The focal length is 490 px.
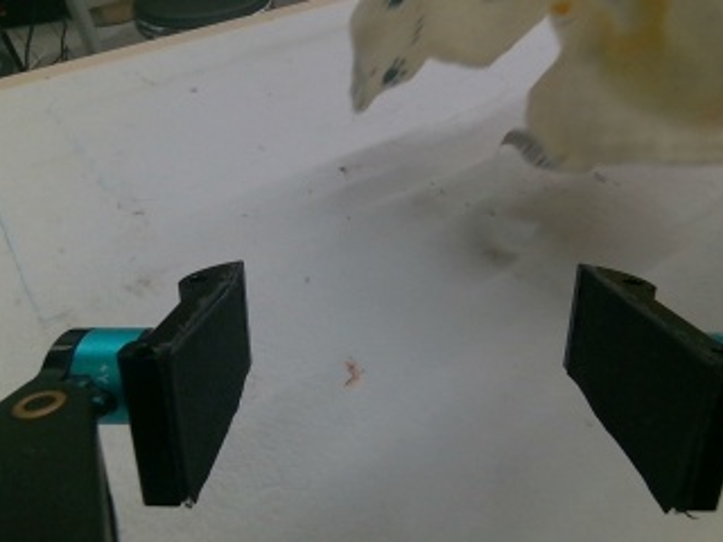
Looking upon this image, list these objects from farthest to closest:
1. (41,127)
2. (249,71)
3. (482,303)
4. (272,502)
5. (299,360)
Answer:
(249,71), (41,127), (482,303), (299,360), (272,502)

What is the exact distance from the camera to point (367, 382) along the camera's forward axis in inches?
7.18

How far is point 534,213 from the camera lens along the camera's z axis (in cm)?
25.8

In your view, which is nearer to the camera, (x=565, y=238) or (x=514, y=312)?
(x=514, y=312)

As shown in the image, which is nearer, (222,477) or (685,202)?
(222,477)

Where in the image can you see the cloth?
[663, 77]

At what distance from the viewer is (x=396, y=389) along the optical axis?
0.180m

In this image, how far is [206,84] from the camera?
0.370 meters

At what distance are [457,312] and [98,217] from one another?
0.625 feet

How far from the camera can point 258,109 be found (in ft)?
1.117

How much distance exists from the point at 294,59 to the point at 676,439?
399 mm

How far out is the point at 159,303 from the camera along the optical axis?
0.693ft

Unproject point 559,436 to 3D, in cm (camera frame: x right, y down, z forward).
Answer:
(6.8, 5.7, 16.7)

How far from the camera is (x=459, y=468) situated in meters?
0.159

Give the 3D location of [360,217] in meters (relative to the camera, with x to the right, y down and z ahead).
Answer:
(-0.001, -0.028, 0.254)

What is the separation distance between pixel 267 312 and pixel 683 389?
161 millimetres

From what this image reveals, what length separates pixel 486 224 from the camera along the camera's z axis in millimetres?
250

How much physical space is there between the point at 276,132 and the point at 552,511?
262 millimetres
